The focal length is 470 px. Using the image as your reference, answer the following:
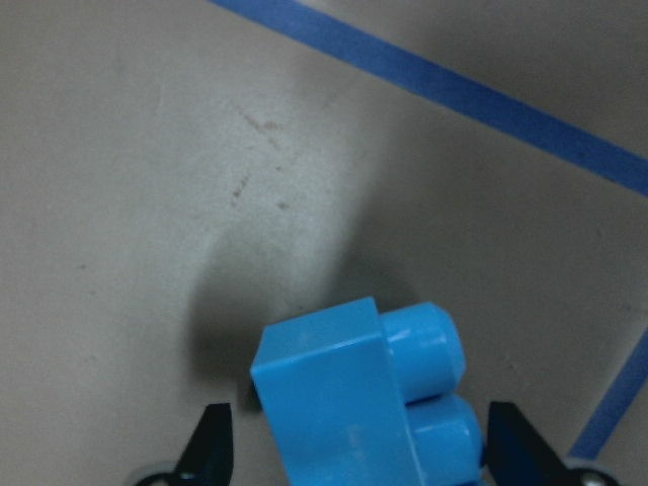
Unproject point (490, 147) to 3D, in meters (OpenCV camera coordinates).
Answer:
(0.050, -0.030, 0.143)

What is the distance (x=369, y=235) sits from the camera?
15.0cm

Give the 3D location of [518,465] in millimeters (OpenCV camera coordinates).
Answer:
(51, 58, 124)

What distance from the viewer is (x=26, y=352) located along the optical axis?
161 millimetres

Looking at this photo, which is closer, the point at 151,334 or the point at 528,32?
the point at 528,32

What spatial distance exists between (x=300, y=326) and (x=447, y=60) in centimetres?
9.0

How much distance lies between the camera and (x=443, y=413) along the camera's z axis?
13.4 cm

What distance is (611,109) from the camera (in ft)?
0.460

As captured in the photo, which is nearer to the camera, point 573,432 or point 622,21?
point 622,21

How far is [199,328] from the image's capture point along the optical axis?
0.158m

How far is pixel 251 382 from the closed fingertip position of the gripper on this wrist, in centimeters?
4.0

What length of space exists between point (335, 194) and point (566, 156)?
0.072 m

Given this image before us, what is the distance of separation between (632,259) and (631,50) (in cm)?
6.4

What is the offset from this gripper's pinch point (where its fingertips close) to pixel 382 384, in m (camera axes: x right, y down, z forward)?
(0.002, -0.020, -0.035)

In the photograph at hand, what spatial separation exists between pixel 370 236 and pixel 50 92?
107 mm

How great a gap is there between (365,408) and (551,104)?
0.104 m

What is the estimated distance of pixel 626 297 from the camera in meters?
0.154

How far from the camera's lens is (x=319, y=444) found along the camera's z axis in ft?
0.425

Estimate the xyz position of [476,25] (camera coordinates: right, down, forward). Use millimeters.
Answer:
(43, -63, 136)

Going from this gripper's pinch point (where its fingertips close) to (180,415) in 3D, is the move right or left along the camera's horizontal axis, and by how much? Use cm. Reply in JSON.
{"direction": "left", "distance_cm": 6.4}

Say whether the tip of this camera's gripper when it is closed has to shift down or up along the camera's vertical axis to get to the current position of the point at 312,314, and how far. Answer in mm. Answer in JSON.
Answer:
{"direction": "up", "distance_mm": 36}

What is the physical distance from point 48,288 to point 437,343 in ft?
0.415

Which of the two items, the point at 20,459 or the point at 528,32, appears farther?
the point at 20,459

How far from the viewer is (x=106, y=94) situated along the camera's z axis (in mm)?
141

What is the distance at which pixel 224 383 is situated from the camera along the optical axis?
0.163 metres
